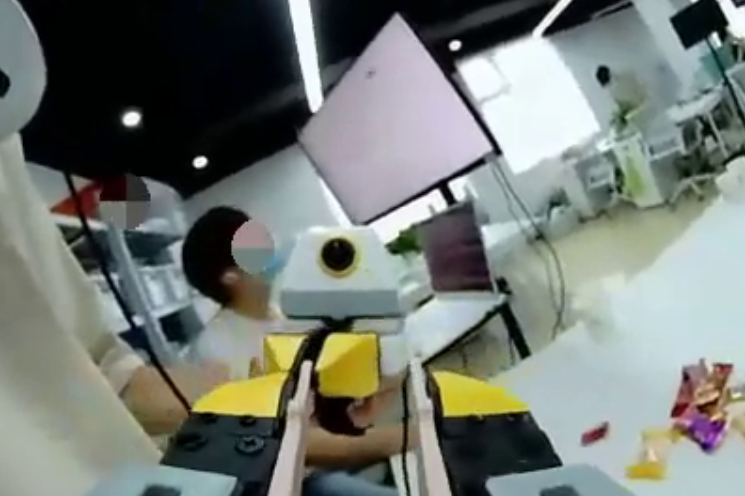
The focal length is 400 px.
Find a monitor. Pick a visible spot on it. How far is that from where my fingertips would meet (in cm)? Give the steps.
Where the fingertips would meet: at (394, 354), depth ~ 12.8 cm
Monitor: at (394, 130), depth ~ 92.4 cm
Forward = object depth - fingertip depth = 92.4 - 12.8 = 79.6 cm
Right of the fingertips ~ 6.6 cm
Down from the fingertips ~ -19.9 cm
Distance = sqrt(forward**2 + right**2 + down**2) = sqrt(79.6**2 + 6.6**2 + (-19.9)**2) = 82.3 cm
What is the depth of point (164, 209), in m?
3.091
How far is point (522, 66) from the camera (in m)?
5.077
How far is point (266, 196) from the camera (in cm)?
471.4
